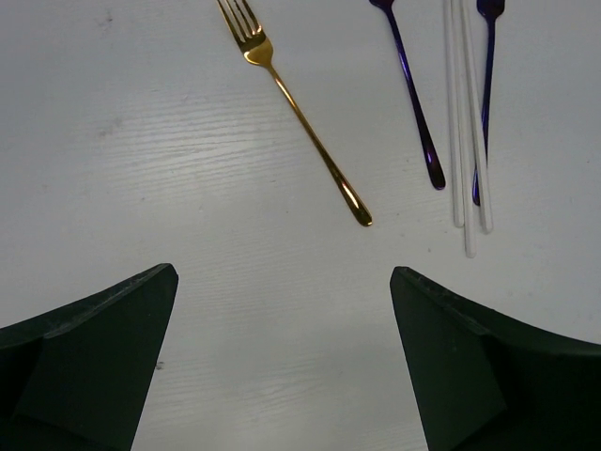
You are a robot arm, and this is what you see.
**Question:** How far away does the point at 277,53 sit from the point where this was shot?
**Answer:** 29 cm

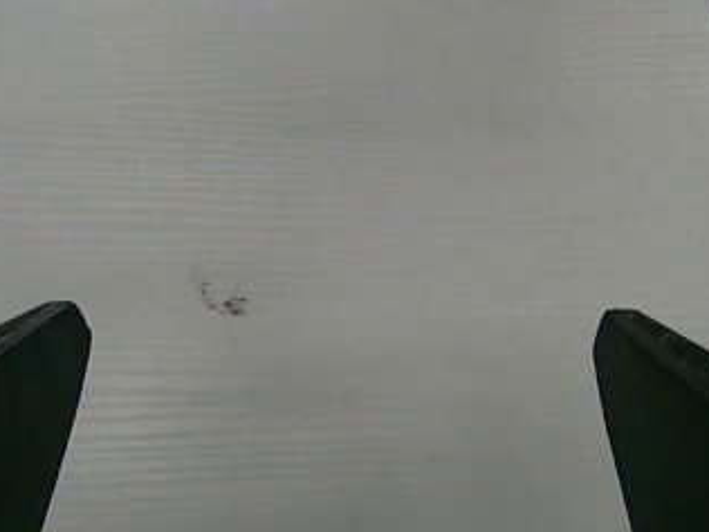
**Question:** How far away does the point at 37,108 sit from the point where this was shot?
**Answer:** 28 cm

